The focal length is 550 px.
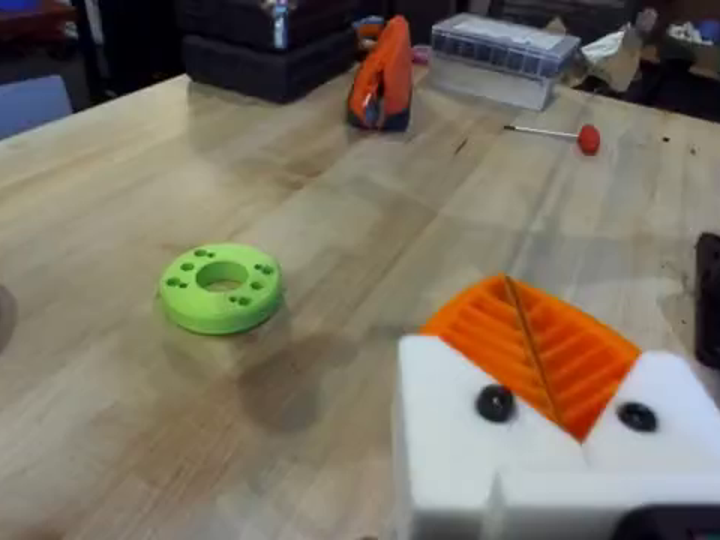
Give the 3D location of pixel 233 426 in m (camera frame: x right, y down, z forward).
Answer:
(-0.077, 0.095, 0.332)

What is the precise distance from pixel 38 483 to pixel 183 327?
13.2cm

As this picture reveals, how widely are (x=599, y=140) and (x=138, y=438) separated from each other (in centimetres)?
63.8

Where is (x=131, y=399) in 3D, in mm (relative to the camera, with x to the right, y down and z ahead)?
(-142, 81, 343)

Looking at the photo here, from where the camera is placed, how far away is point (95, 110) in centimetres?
67.8

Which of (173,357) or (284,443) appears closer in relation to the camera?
(284,443)

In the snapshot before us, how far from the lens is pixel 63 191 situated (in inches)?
20.72

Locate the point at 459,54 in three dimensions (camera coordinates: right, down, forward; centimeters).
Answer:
(14.8, -31.9, 81.0)

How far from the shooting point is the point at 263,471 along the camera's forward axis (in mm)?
310

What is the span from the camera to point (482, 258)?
494mm

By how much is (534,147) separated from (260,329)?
46.7 cm

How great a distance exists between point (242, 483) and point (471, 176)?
1.431 feet

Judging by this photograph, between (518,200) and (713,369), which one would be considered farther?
(518,200)

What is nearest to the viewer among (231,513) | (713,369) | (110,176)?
(231,513)

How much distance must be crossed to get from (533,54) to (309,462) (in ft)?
2.181

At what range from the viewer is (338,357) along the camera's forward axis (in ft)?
1.259

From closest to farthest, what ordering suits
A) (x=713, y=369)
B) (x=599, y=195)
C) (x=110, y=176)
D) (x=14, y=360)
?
(x=14, y=360), (x=713, y=369), (x=110, y=176), (x=599, y=195)

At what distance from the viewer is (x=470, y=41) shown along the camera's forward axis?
794 mm

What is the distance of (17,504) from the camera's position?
28.5 cm

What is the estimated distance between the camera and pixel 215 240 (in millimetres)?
484

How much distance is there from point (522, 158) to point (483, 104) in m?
0.179

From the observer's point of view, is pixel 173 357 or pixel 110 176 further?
pixel 110 176

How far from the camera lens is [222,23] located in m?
0.714
